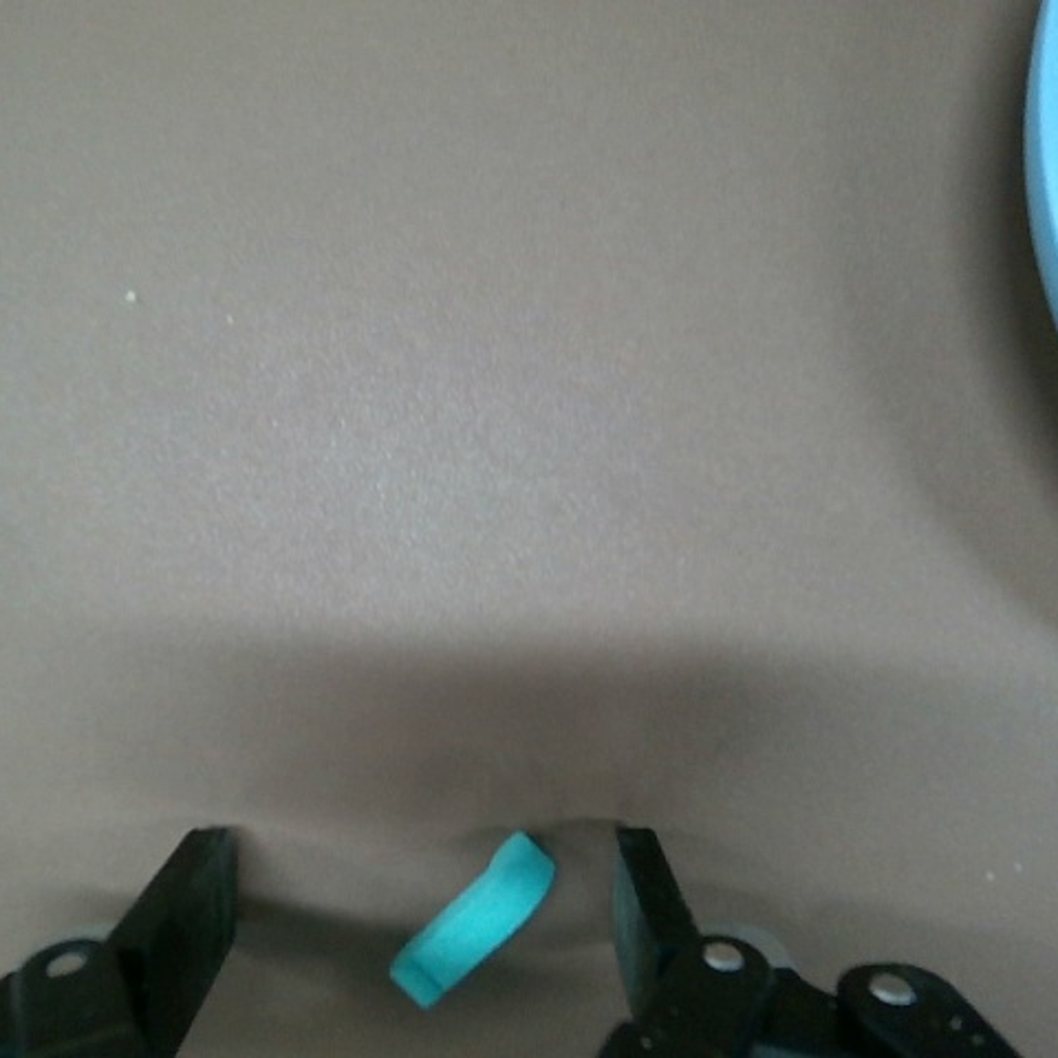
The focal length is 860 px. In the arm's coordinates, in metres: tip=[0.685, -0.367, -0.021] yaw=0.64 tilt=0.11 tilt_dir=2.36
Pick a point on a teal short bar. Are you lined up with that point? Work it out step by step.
Teal short bar: at (474, 913)
Where the gripper would land: (420, 861)
Gap right in the picture ≈ 0.011 m
Gap up in the picture ≈ -0.001 m
Picture right, in the arm's axes = (cos(yaw), sin(yaw)) = (cos(0.64), sin(0.64)) = (0.802, 0.597)
Picture up, in the arm's axes = (-sin(yaw), cos(yaw)) = (-0.597, 0.802)
Move = gap right × picture right + gap up × picture up = 0.011 × (0.802, 0.597) + (-0.001) × (-0.597, 0.802) = (0.009, 0.006) m
Target = tip + move = (0.685, -0.367) + (0.009, 0.006) = (0.694, -0.361) m
Distance to move = √(0.009² + 0.006²) = 0.011 m
Lined up (within 0.02 m)? 0.011 < 0.02, so yes
